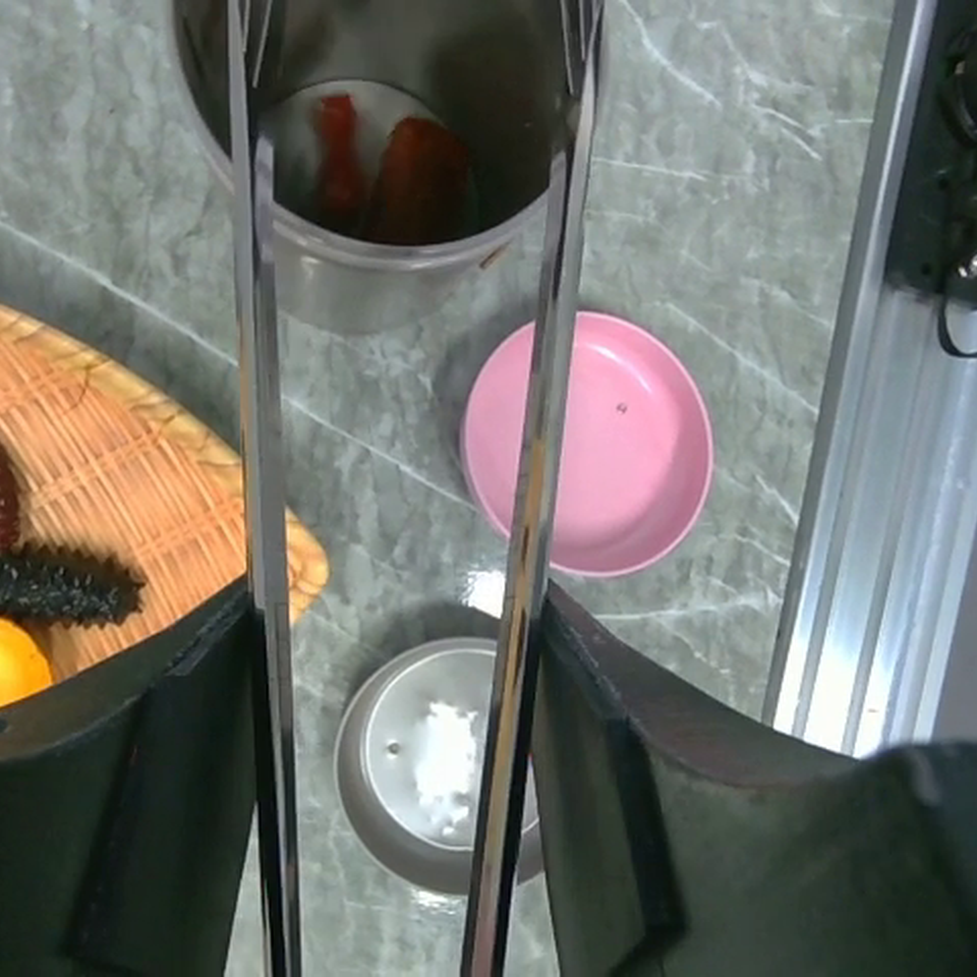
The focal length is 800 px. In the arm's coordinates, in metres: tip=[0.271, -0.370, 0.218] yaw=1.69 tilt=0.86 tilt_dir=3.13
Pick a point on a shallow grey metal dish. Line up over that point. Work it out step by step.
Shallow grey metal dish: at (410, 741)
Spot straight below the gripper: (351, 518)
Error right in the picture ≈ 0.027 m
Error up in the picture ≈ -0.100 m
Picture right, in the arm's axes = (cos(yaw), sin(yaw)) = (cos(1.69), sin(1.69)) = (-0.119, 0.993)
Picture up, in the arm's axes = (-sin(yaw), cos(yaw)) = (-0.993, -0.119)
Move = error right * picture right + error up * picture up = 0.027 * (-0.119, 0.993) + (-0.100) * (-0.993, -0.119) = (0.096, 0.039) m
Target = tip + move = (0.271, -0.370) + (0.096, 0.039) = (0.367, -0.331) m
Distance to move = sqrt(0.096^2 + 0.039^2) = 0.104 m
Lined up already (within 0.02 m)? 0.104 >= 0.02, so no
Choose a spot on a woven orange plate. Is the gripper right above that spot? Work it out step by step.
Woven orange plate: at (125, 477)
Spot straight below the gripper: (351, 518)
Error right in the picture ≈ -0.092 m
Error up in the picture ≈ 0.017 m
Picture right, in the arm's axes = (cos(yaw), sin(yaw)) = (cos(1.69), sin(1.69)) = (-0.119, 0.993)
Picture up, in the arm's axes = (-sin(yaw), cos(yaw)) = (-0.993, -0.119)
Move = error right * picture right + error up * picture up = -0.092 * (-0.119, 0.993) + 0.017 * (-0.993, -0.119) = (-0.006, -0.093) m
Target = tip + move = (0.271, -0.370) + (-0.006, -0.093) = (0.265, -0.463) m
Distance to move = sqrt((-0.006)^2 + (-0.093)^2) = 0.093 m
Lined up (within 0.02 m)? 0.093 >= 0.02, so no
